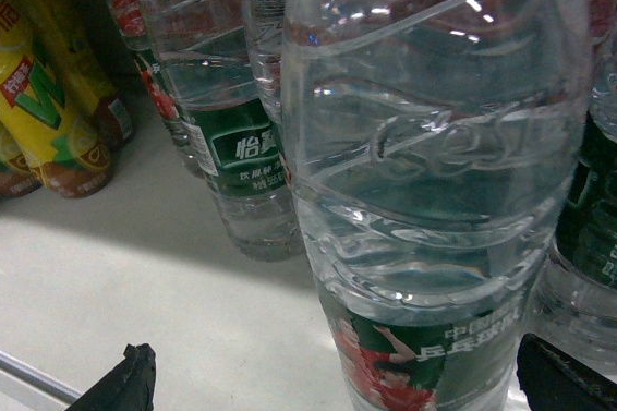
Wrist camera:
**Would you say the bottle seen at (x=193, y=22) is less than 24 centimetres from the gripper's fingertips?**
yes

